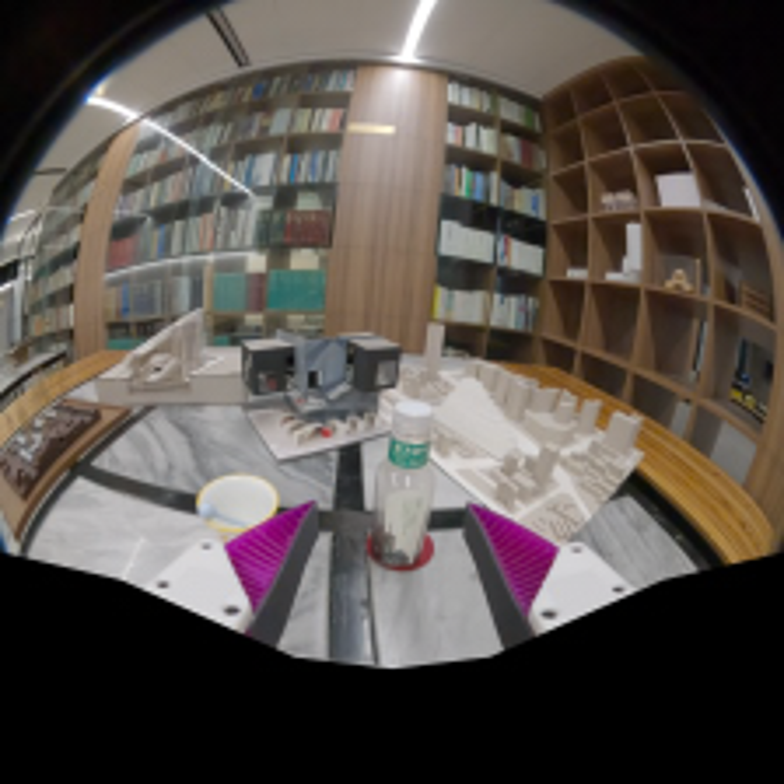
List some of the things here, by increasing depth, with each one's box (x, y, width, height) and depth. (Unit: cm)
1. clear plastic bottle: [371, 402, 63, 165]; 28.9 cm
2. white bowl: [196, 476, 84, 63]; 31.1 cm
3. white architectural city model: [385, 332, 259, 210]; 64.0 cm
4. white architectural model: [94, 308, 154, 98]; 68.9 cm
5. book: [245, 273, 21, 39]; 196.6 cm

